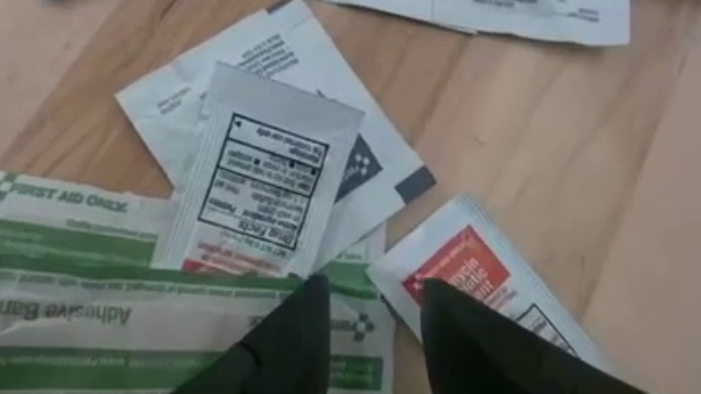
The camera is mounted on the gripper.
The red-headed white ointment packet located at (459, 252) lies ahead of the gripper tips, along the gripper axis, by 1.1 cm.
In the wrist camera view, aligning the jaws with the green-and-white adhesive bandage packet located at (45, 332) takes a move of 6.7 cm to the left and 0.4 cm down.
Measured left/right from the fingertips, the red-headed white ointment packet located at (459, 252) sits 1.9 cm to the right.
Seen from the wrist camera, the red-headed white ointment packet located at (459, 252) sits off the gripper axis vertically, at 0.5 cm up.
